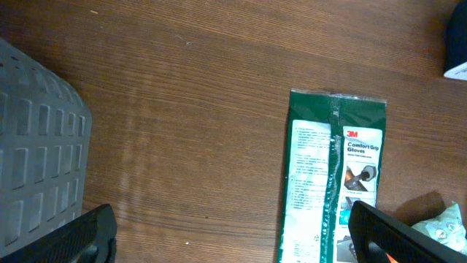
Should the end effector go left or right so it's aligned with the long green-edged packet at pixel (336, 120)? right
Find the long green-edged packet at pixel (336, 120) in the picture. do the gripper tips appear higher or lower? lower
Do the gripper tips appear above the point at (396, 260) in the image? yes
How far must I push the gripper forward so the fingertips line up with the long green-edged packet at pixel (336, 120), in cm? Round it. 23 centimetres
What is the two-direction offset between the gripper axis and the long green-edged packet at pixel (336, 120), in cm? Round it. right: 14 centimetres and down: 6 centimetres
